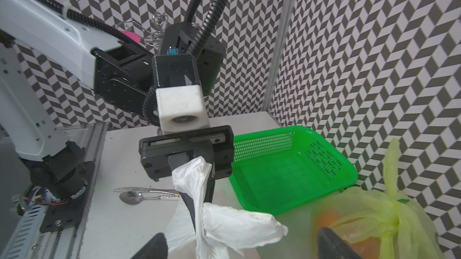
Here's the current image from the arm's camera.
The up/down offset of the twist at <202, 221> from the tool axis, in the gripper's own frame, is 1.2 inches down.
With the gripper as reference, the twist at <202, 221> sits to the left.
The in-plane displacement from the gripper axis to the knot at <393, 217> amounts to 11.1 inches right and 6.3 inches down.
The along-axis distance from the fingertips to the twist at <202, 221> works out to 1.4 inches.
